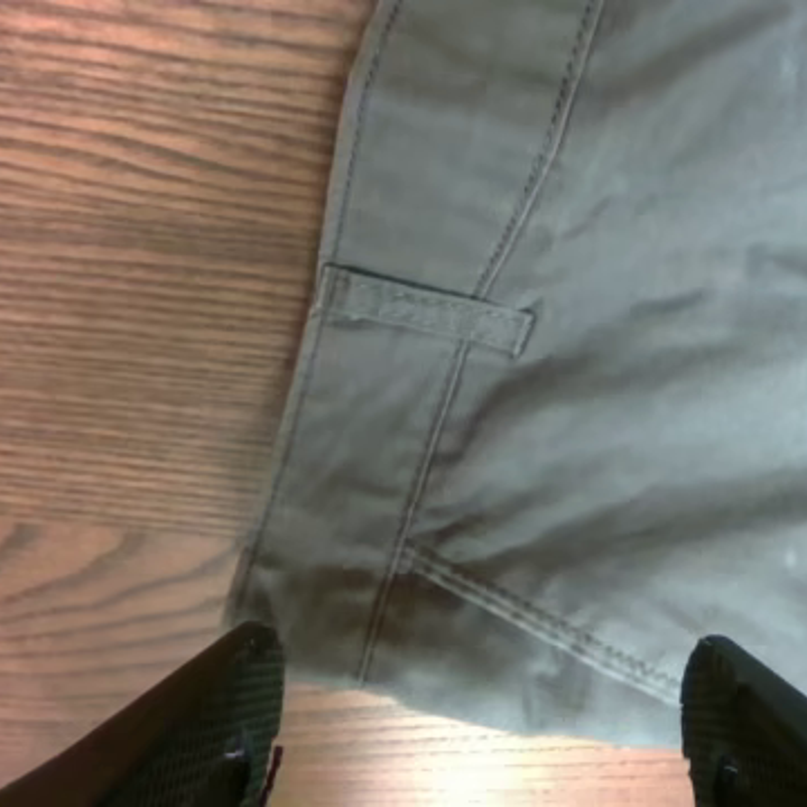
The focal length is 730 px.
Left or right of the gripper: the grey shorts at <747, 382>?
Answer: right
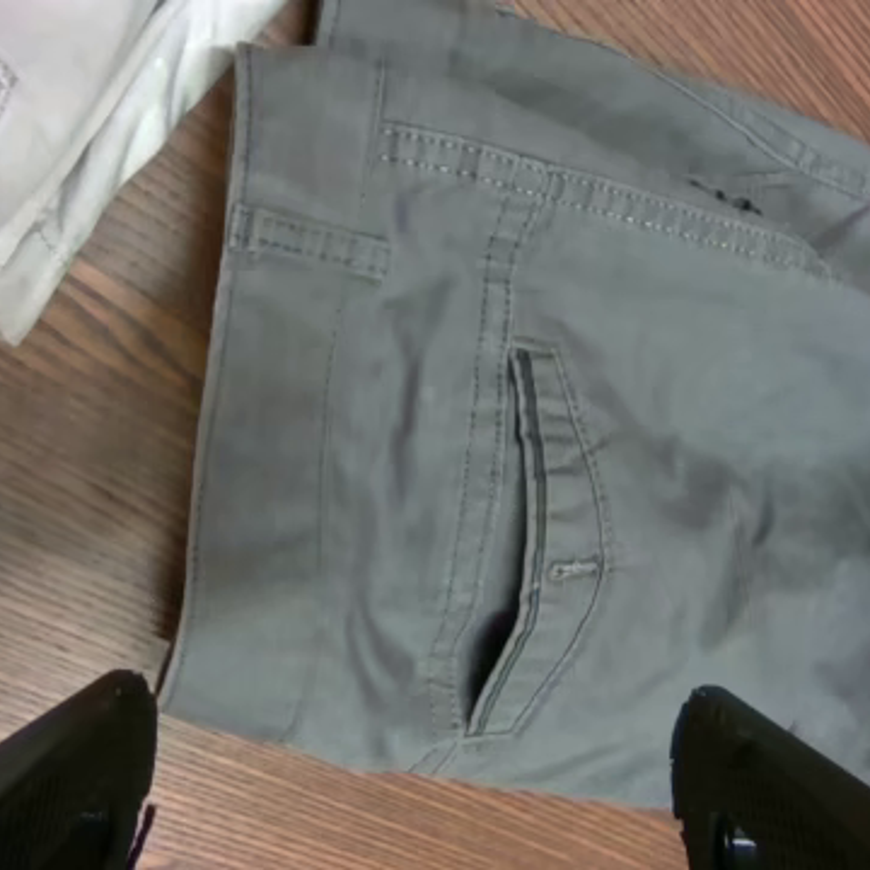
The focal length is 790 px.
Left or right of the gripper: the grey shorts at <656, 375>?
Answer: right
